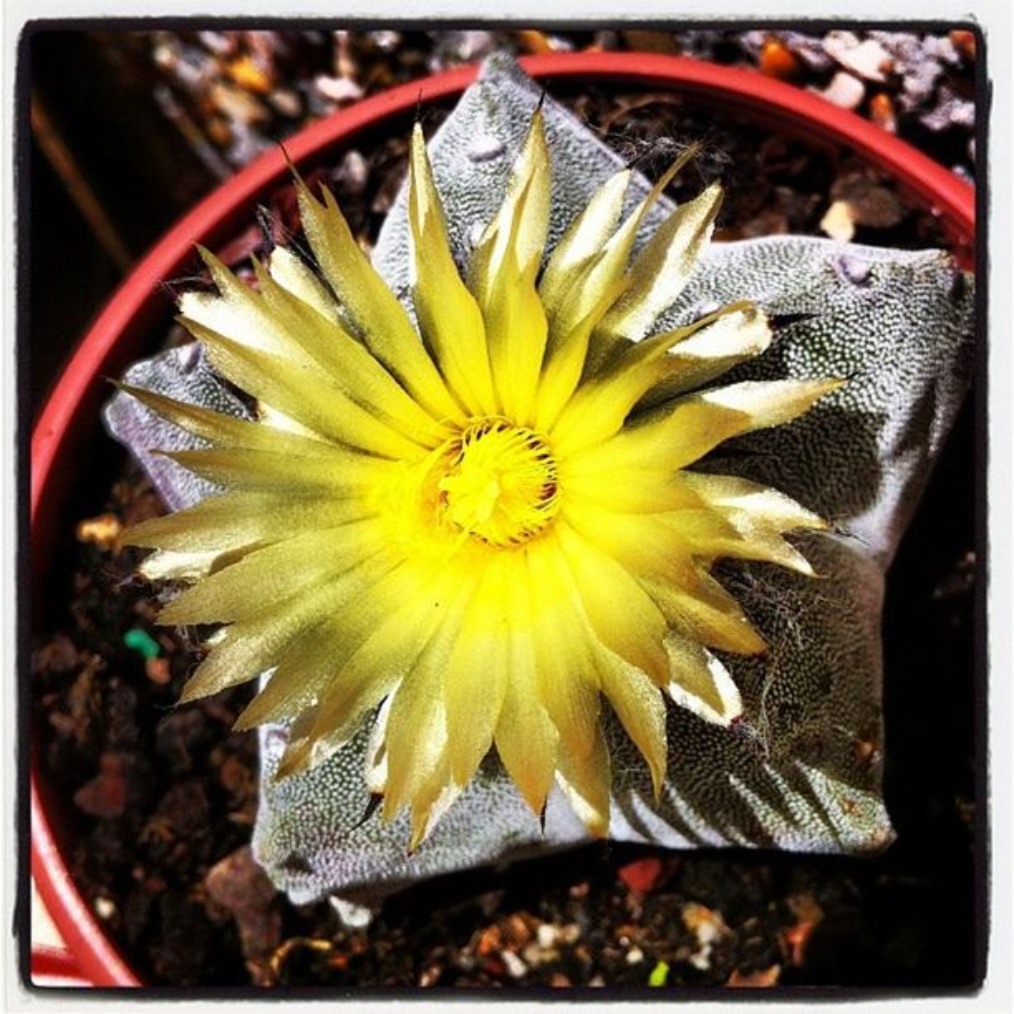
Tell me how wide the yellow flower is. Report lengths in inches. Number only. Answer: 2.7
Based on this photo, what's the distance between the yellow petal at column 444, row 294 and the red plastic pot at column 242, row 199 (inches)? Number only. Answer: 3.1
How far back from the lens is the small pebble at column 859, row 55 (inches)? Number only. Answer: 10.3
